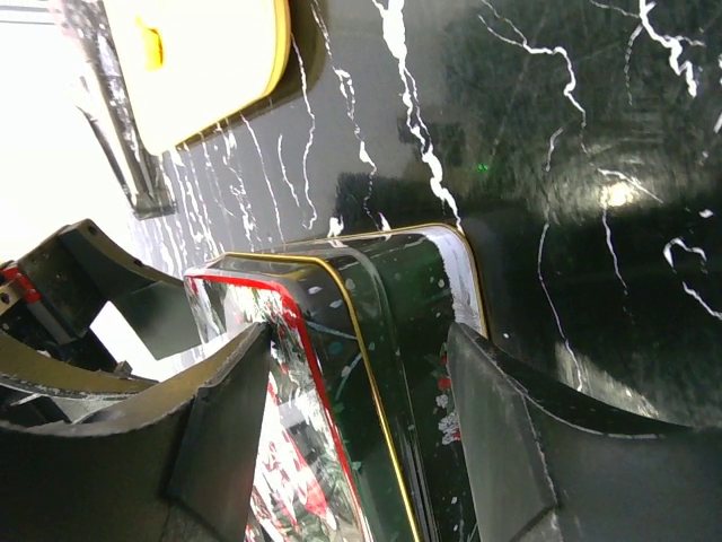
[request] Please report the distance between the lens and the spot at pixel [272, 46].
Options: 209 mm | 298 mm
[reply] 209 mm
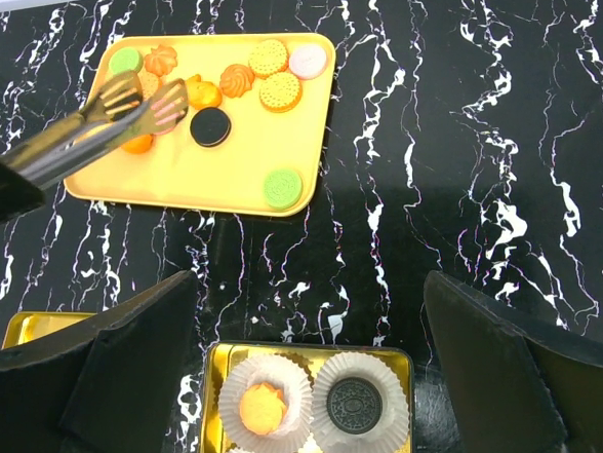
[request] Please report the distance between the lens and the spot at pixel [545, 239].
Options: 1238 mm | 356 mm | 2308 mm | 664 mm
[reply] 356 mm
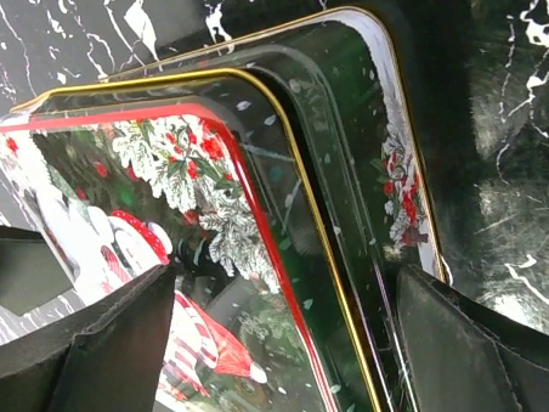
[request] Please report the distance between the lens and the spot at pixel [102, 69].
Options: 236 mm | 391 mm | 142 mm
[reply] 236 mm
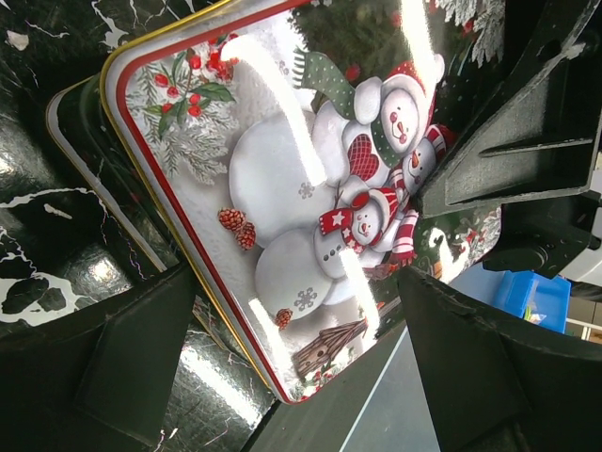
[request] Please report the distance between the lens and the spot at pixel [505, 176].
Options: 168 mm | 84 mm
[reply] 168 mm
